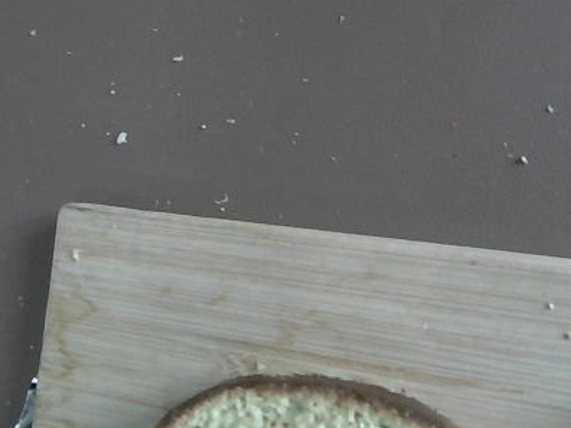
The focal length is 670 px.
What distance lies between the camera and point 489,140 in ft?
0.70

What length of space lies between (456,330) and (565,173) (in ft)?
0.20

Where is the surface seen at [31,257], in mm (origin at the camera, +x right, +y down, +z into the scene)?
(-98, 17, 262)

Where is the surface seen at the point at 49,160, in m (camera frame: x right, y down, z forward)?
(-0.091, -0.021, 0.261)

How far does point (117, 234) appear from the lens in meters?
0.23

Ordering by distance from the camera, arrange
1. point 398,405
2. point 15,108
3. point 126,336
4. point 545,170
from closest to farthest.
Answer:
1. point 398,405
2. point 545,170
3. point 126,336
4. point 15,108

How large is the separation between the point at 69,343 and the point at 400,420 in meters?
0.12

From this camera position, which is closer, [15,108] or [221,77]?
[221,77]

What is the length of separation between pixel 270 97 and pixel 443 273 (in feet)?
0.29

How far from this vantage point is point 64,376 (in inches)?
9.27

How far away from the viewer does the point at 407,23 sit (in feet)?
0.73

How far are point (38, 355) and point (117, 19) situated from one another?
5.19 inches

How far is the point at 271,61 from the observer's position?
0.778ft

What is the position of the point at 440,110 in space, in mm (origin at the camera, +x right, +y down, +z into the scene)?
(52, -35, 219)

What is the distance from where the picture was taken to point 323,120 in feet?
0.76

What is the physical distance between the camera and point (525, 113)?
8.33 inches

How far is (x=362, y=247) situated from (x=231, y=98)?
0.247ft

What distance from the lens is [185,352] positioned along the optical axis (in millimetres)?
223

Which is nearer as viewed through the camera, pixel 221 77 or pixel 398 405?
pixel 398 405

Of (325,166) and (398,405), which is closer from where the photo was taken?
(398,405)

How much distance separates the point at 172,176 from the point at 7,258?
0.08 m

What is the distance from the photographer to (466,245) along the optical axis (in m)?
0.21

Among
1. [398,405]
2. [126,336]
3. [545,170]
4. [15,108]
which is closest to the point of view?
[398,405]
